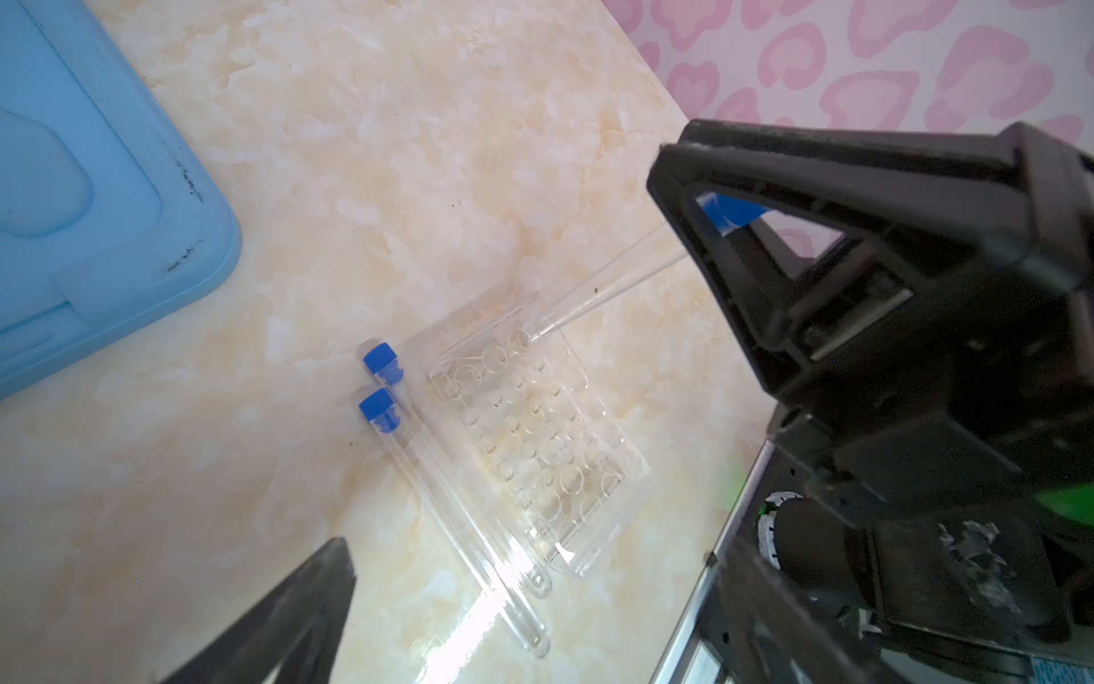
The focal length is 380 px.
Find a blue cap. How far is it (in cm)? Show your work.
Pixel: (382, 362)
Endpoints: (372, 349), (397, 382)
Apparent span = sqrt((397 - 372)^2 + (382 - 349)^2) = 41 px
Real span ≈ 2.2 cm
Depth = focal length * real span / apparent span = 380 * 2.2 / 41 = 20.4 cm
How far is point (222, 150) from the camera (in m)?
0.22
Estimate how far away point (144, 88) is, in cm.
19.8
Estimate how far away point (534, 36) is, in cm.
35.7
